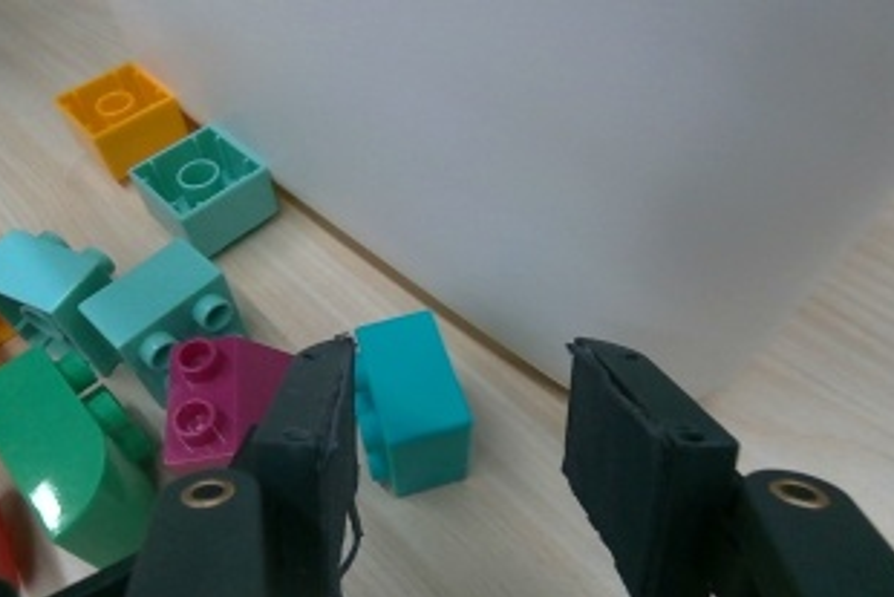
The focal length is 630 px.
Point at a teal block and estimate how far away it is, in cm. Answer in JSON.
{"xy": [410, 408], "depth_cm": 13.3}
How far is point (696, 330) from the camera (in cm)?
12.7
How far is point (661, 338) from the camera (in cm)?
13.2
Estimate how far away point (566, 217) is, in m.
0.12
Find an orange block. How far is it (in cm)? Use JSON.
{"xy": [122, 113], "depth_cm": 21.3}
